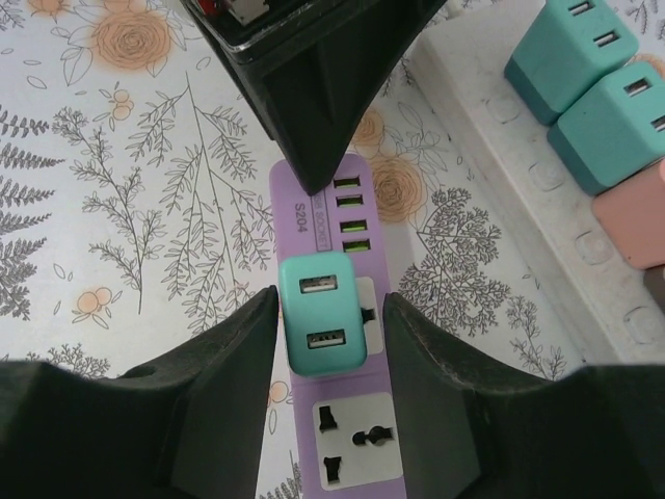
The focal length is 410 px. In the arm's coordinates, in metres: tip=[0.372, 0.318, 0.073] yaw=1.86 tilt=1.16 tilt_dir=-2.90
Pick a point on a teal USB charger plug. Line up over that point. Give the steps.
Teal USB charger plug: pixel (324, 330)
Going straight down, the gripper lands at: (329, 300)
Offset right in the image ≈ -0.003 m
Offset up in the image ≈ -0.013 m
Image right, in the arm's axes = (cos(yaw), sin(yaw)) = (cos(1.86), sin(1.86)) = (-0.285, 0.958)
Image up, in the arm's axes = (-sin(yaw), cos(yaw)) = (-0.958, -0.285)
Move = offset right × image right + offset up × image up = -0.003 × (-0.285, 0.958) + (-0.013) × (-0.958, -0.285) = (0.013, 0.001) m
Target = tip + move = (0.372, 0.318) + (0.013, 0.001) = (0.385, 0.319) m
Length of the move = √(0.013² + 0.001²) = 0.013 m
Lined up to begin with (within 0.02 m)? 0.013 < 0.02, so yes
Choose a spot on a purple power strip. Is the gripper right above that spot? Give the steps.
Purple power strip: pixel (308, 220)
Going straight down, the gripper lands at: (329, 300)
Offset right in the image ≈ -0.008 m
Offset up in the image ≈ 0.041 m
Image right, in the arm's axes = (cos(yaw), sin(yaw)) = (cos(1.86), sin(1.86)) = (-0.285, 0.958)
Image up, in the arm's axes = (-sin(yaw), cos(yaw)) = (-0.958, -0.285)
Move = offset right × image right + offset up × image up = -0.008 × (-0.285, 0.958) + 0.041 × (-0.958, -0.285) = (-0.037, -0.019) m
Target = tip + move = (0.372, 0.318) + (-0.037, -0.019) = (0.335, 0.299) m
Length of the move = √((-0.037)² + (-0.019)²) = 0.042 m
Lined up (within 0.02 m)? 0.042 ≥ 0.02, so no
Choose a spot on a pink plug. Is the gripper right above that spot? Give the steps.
Pink plug: pixel (629, 210)
Going straight down, the gripper lands at: (329, 300)
Offset right in the image ≈ 0.136 m
Offset up in the image ≈ 0.045 m
Image right, in the arm's axes = (cos(yaw), sin(yaw)) = (cos(1.86), sin(1.86)) = (-0.285, 0.958)
Image up, in the arm's axes = (-sin(yaw), cos(yaw)) = (-0.958, -0.285)
Move = offset right × image right + offset up × image up = 0.136 × (-0.285, 0.958) + 0.045 × (-0.958, -0.285) = (-0.082, 0.117) m
Target = tip + move = (0.372, 0.318) + (-0.082, 0.117) = (0.290, 0.435) m
Length of the move = √((-0.082)² + 0.117²) = 0.143 m
Lined up (within 0.02 m)? 0.143 ≥ 0.02, so no
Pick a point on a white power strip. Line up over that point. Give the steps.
White power strip: pixel (599, 296)
Going straight down, the gripper lands at: (329, 300)
Offset right in the image ≈ 0.132 m
Offset up in the image ≈ 0.009 m
Image right, in the arm's axes = (cos(yaw), sin(yaw)) = (cos(1.86), sin(1.86)) = (-0.285, 0.958)
Image up, in the arm's axes = (-sin(yaw), cos(yaw)) = (-0.958, -0.285)
Move = offset right × image right + offset up × image up = 0.132 × (-0.285, 0.958) + 0.009 × (-0.958, -0.285) = (-0.046, 0.124) m
Target = tip + move = (0.372, 0.318) + (-0.046, 0.124) = (0.326, 0.442) m
Length of the move = √((-0.046)² + 0.124²) = 0.132 m
Lined up to begin with (within 0.02 m)? 0.132 ≥ 0.02, so no
